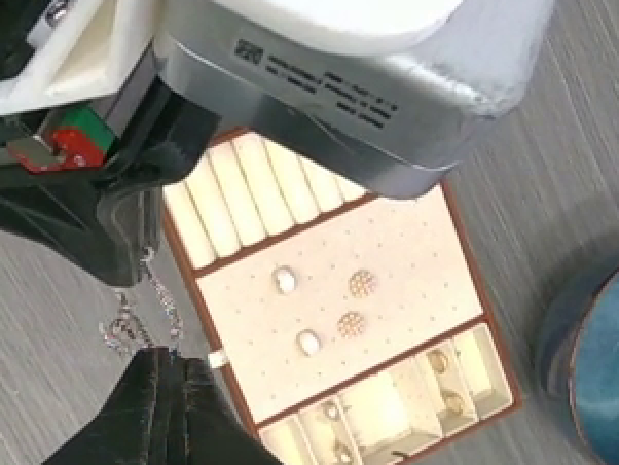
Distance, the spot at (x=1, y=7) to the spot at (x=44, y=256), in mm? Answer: Roughly 300 mm in a straight line.
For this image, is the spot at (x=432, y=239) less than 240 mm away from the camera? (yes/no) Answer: no
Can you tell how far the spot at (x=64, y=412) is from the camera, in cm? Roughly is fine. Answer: 42 cm.
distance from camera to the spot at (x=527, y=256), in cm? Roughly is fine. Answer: The spot at (x=527, y=256) sits about 51 cm away.
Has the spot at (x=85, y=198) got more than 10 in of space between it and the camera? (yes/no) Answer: no
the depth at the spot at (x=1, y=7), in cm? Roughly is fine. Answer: Roughly 13 cm.
